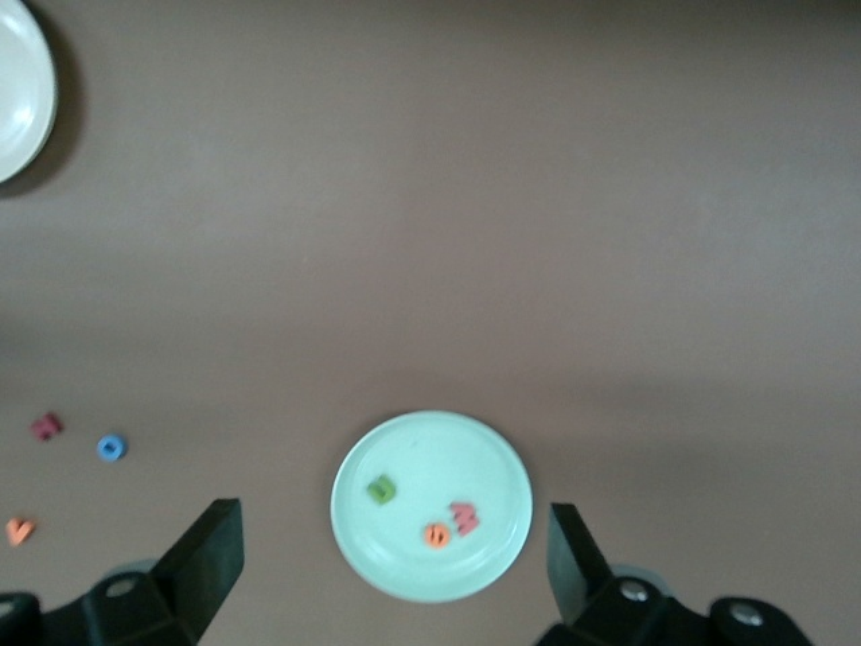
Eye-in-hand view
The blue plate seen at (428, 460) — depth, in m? Approx. 0.525 m.
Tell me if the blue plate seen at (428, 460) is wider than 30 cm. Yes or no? No.
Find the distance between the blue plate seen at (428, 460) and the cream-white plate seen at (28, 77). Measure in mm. Approx. 526 mm.
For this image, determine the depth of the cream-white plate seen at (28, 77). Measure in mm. Approx. 483 mm.
